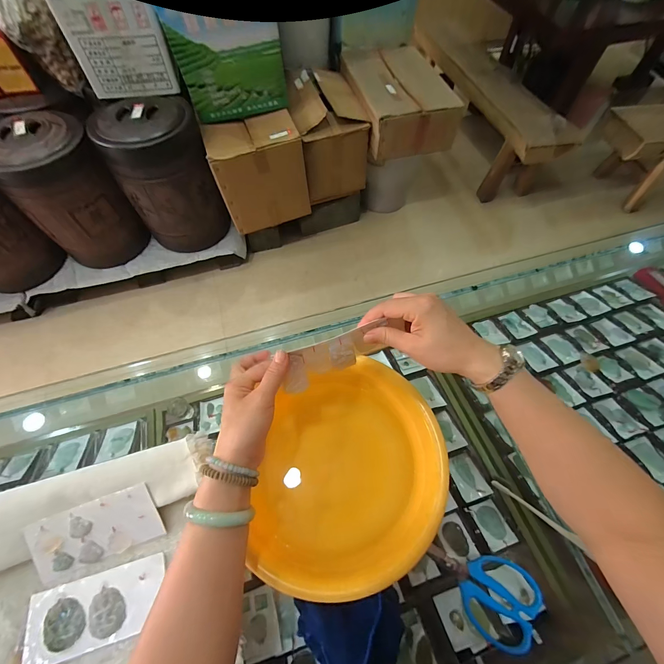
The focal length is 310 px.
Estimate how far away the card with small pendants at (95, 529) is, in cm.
40.8
